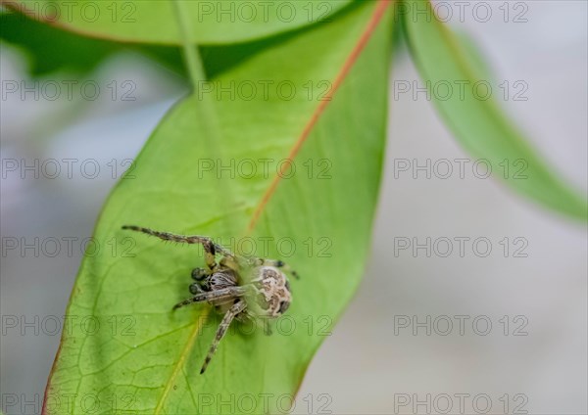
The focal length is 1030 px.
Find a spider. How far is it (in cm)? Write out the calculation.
Pixel: (232, 284)
Edge pixels: (122, 227), (285, 309)
Apparent size = sqrt((285 - 122)^2 + (309 - 227)^2) = 182 px
Actual size: about 1.6 cm
Depth = focal length * actual size / apparent size = 1030 * 1.6 / 182 = 9.1 cm
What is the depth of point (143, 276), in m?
0.085
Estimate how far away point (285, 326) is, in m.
0.092
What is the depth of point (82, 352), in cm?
8.0
